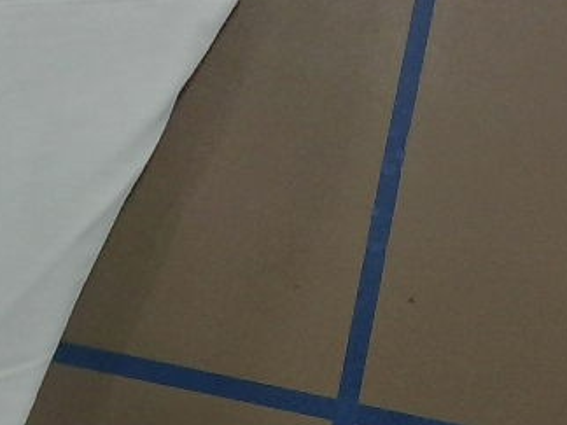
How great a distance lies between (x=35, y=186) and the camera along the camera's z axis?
0.38m

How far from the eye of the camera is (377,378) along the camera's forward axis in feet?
1.26

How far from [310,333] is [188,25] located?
16.0 cm

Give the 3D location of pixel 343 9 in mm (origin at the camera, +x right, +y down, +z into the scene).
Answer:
(30, -101, 400)

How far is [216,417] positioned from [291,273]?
0.07 metres

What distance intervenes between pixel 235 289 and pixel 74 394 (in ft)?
0.29

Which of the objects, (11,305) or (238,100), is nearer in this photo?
(11,305)

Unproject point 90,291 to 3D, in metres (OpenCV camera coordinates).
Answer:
(-0.091, 0.037, 0.379)

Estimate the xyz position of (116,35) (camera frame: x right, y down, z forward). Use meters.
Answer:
(-0.082, -0.087, 0.390)

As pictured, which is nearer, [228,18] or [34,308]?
[34,308]

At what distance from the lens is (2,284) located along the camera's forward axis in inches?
14.38

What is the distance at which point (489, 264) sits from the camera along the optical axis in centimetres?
39.4

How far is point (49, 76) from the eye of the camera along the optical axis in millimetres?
386

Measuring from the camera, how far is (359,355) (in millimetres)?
385

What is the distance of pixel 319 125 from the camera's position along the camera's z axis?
394 mm

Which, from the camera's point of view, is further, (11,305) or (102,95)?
(102,95)

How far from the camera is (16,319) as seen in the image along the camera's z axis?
14.20 inches

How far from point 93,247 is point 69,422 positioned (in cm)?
8.1

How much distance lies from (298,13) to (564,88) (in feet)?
0.45

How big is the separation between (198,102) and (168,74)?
0.78 inches

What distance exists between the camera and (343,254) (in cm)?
38.9
